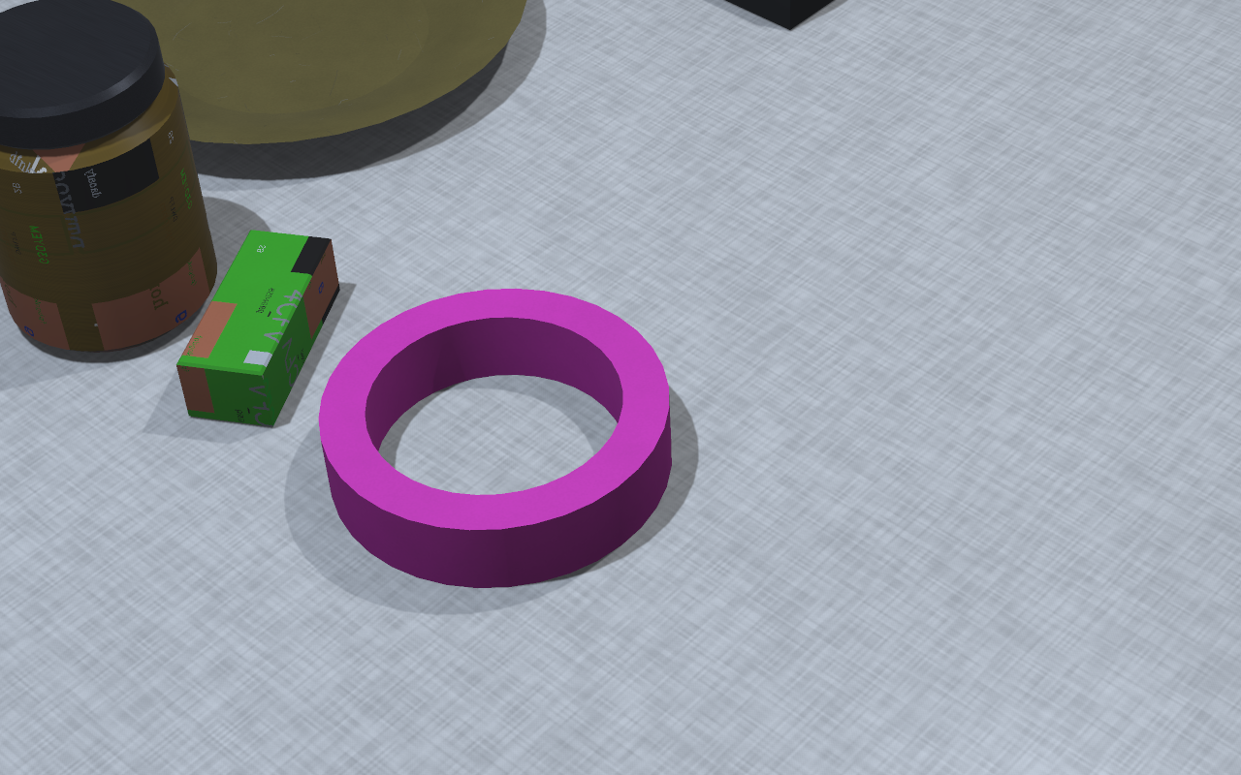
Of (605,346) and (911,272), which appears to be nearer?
(605,346)

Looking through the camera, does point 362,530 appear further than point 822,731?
Yes

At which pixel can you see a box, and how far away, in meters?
(259, 328), 0.684 meters

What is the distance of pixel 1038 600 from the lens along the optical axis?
61.9 centimetres

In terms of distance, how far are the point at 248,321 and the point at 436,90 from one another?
135 mm

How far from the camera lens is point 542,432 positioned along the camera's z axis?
0.677 m

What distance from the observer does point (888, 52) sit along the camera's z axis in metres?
0.816

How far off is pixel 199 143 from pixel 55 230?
0.130 m

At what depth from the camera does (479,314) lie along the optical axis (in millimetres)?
682

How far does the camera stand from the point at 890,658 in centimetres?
60.6

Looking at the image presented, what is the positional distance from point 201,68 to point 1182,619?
41.7 cm

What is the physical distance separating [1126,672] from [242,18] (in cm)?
43.2

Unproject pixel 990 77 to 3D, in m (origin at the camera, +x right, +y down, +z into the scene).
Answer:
(0.133, -0.112, 0.802)

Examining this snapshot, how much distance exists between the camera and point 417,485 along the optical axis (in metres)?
0.629

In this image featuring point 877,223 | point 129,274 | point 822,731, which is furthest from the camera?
point 877,223

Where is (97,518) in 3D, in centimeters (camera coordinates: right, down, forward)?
(-15.5, 3.9, 65.9)

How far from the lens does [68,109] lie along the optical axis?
2.126 ft

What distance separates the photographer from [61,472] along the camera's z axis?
0.675 m
